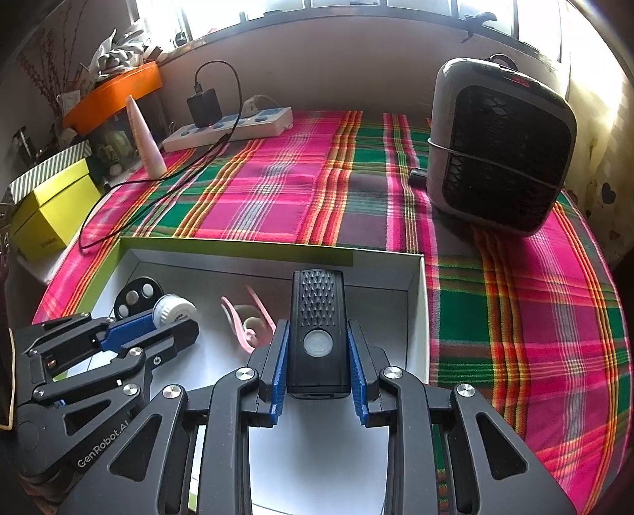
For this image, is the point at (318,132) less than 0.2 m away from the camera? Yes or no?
No.
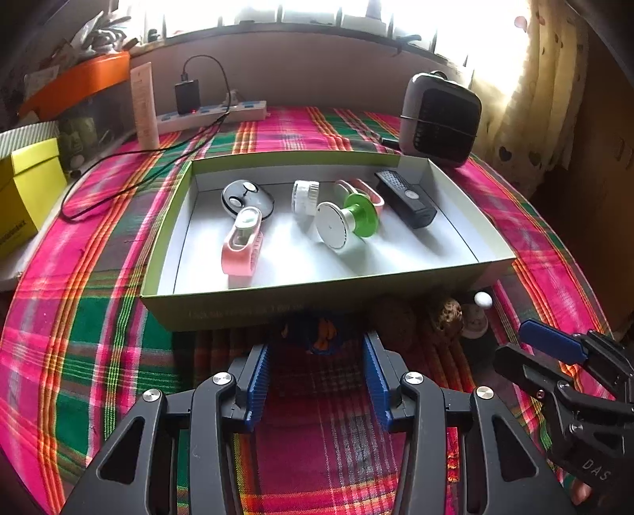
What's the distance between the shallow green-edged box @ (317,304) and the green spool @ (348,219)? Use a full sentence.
The distance separating the shallow green-edged box @ (317,304) and the green spool @ (348,219) is roughly 0.065 m.
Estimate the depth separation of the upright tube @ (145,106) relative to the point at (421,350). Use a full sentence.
The camera's distance to the upright tube @ (145,106) is greater than its distance to the point at (421,350) by 0.097 m.
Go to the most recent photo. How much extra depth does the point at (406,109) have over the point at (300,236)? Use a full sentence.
The point at (406,109) sits deeper in the scene than the point at (300,236), by 0.085 m.
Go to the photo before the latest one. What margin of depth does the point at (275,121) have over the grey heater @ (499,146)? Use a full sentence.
Behind the grey heater @ (499,146), at a greater camera distance, sits the point at (275,121), by 0.193 m.
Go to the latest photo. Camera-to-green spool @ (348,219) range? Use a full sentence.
The camera sees the green spool @ (348,219) at a depth of 0.157 m.
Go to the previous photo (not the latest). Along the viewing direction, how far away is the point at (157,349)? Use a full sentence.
Seen from the camera, the point at (157,349) lies at a depth of 0.103 m.
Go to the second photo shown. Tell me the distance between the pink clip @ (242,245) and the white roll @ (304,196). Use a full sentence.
The estimated distance from the white roll @ (304,196) to the pink clip @ (242,245) is 0.061 m.
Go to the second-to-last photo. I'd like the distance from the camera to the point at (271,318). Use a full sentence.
The z-distance from the camera to the point at (271,318) is 0.145 m.
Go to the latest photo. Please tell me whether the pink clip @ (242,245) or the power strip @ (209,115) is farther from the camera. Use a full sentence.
Of the pink clip @ (242,245) and the power strip @ (209,115), the more remote from the camera is the power strip.
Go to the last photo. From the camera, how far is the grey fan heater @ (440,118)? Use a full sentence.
Looking through the camera, the grey fan heater @ (440,118) is about 0.251 m away.
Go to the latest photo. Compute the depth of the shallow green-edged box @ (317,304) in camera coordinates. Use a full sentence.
Along the camera's viewing axis, the shallow green-edged box @ (317,304) is 0.121 m out.
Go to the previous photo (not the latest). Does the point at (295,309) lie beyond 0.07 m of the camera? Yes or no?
Yes.
